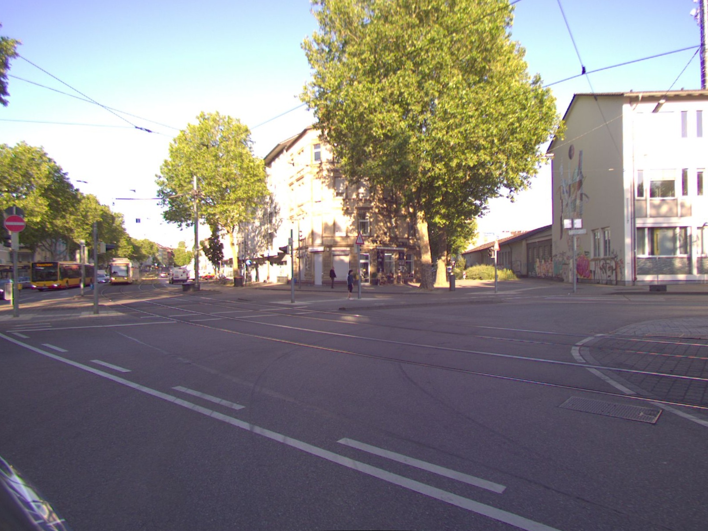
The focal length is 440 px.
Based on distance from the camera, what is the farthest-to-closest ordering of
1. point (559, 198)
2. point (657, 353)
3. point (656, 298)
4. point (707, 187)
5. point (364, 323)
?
point (559, 198) > point (707, 187) > point (656, 298) > point (364, 323) > point (657, 353)

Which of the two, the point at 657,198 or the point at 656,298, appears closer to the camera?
the point at 656,298

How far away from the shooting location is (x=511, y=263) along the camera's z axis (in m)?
57.3

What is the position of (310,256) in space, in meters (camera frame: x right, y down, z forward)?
(-4.19, -0.87, 42.88)

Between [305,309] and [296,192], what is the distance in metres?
30.2

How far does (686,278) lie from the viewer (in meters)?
27.8

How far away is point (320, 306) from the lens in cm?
1932

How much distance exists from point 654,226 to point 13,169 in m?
60.6

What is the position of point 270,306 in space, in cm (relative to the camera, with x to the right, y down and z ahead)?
(-383, 182, 2045)

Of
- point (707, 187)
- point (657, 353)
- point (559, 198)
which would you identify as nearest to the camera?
point (657, 353)

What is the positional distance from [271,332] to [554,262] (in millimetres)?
36833

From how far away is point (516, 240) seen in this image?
55.7 metres

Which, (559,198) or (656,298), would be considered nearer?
(656,298)

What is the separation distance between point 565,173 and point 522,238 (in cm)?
1590

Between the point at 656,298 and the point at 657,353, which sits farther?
the point at 656,298

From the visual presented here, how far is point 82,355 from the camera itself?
8368 mm

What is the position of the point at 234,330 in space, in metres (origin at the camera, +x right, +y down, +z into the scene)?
(-3.20, 1.71, 12.00)

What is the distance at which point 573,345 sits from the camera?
27.8ft

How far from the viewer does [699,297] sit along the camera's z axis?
19.8 m

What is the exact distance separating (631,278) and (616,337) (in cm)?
2262

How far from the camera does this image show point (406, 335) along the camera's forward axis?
10240mm

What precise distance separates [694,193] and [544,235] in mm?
24128

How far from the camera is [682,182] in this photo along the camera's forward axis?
92.3 feet
